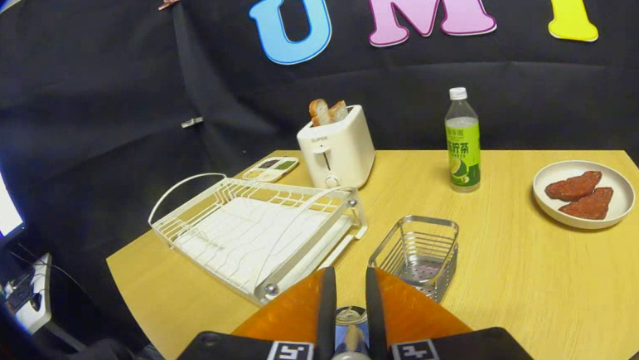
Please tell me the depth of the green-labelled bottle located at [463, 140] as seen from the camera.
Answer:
Roughly 40 centimeters from the viewpoint.
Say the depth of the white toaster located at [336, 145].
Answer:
Around 52 centimeters.
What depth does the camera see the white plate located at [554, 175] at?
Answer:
36 centimeters.
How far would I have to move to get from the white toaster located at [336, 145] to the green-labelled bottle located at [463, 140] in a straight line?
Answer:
~24 centimeters
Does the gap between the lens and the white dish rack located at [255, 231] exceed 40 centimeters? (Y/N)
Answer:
Y
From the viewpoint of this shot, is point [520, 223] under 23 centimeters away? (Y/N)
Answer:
N
